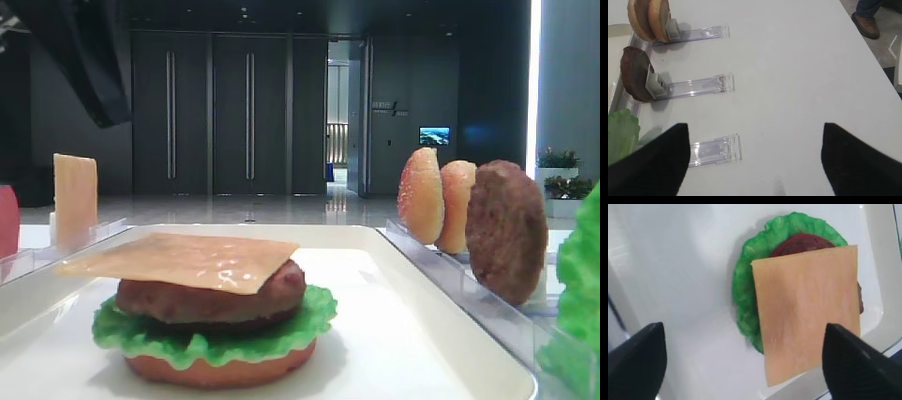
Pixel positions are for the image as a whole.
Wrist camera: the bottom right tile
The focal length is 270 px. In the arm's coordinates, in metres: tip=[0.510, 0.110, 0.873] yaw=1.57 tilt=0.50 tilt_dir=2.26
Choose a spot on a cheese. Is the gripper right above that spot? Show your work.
Cheese: pixel (808, 310)
Where the gripper would land: (696, 301)
Gap right in the image: about 0.065 m
Gap up in the image: about -0.003 m
Image right, in the arm's axes = (cos(yaw), sin(yaw)) = (cos(1.57), sin(1.57)) = (0.001, 1.000)
Image up, in the arm's axes = (-sin(yaw), cos(yaw)) = (-1.000, 0.001)
Move = gap right * image right + gap up * image up = 0.065 * (0.001, 1.000) + (-0.003) * (-1.000, 0.001) = (0.003, 0.065) m
Target = tip + move = (0.510, 0.110) + (0.003, 0.065) = (0.513, 0.175) m
Distance to move = sqrt(0.003^2 + 0.065^2) = 0.065 m
Lined up (within 0.02 m)? 0.065 >= 0.02, so no
